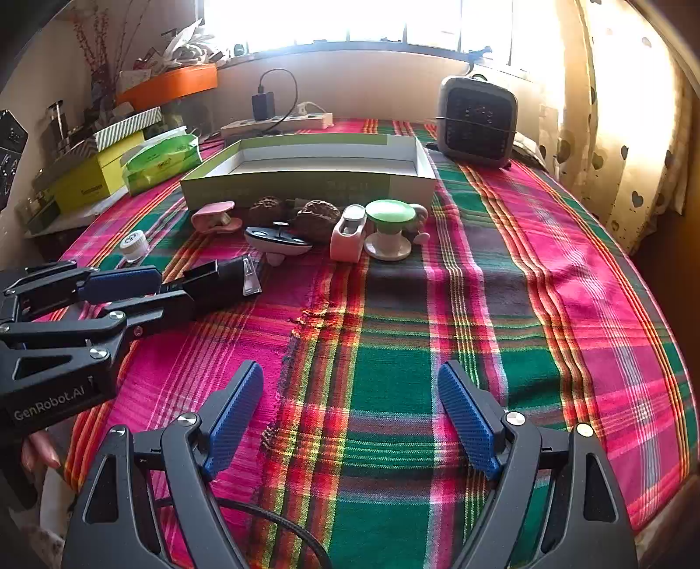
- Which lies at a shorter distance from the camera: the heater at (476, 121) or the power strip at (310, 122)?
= heater
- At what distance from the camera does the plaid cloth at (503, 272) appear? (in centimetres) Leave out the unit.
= 16.3
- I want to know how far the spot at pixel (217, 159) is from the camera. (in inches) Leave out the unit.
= 10.6
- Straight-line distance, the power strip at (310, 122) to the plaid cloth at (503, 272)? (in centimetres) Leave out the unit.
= 48.7
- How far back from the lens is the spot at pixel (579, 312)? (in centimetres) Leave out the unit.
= 14.1
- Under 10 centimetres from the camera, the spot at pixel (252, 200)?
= No
